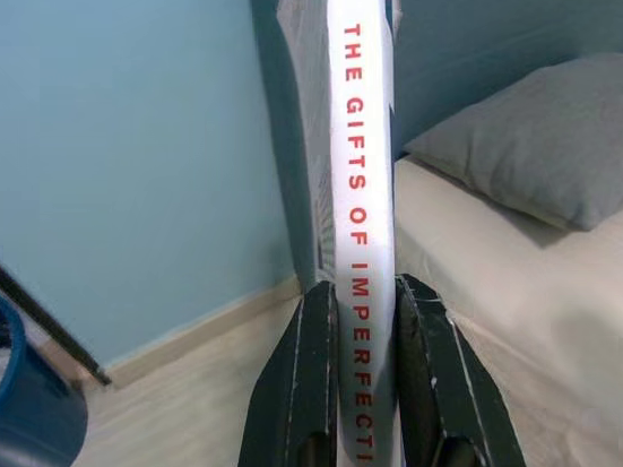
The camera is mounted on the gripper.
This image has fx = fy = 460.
<question>Farther one, the surface at x=465, y=253 or the surface at x=215, y=329?</question>
<answer>The surface at x=215, y=329</answer>
<question>At what distance from the camera does the surface at x=170, y=432 appear? A rough figure will do.</question>
<answer>85 cm</answer>
<question>Where along the depth axis is the surface at x=590, y=412, counting from the camera? A rough figure will do.</question>
<answer>39 cm</answer>
<question>Is the surface at x=382, y=406 or the surface at x=195, y=344 the nearer one?</question>
<answer>The surface at x=382, y=406</answer>
<question>Calculate the distance from the surface at x=222, y=277 to the surface at x=170, y=432. A rough figure will do.</question>
<answer>30 cm</answer>
<question>What distance is there between the surface at x=382, y=406 and the surface at x=195, y=344? A rough figure will do.</question>
<answer>90 cm</answer>
<question>camera to the surface at x=222, y=277 distance pls
A rough figure will do.</question>
<answer>86 cm</answer>
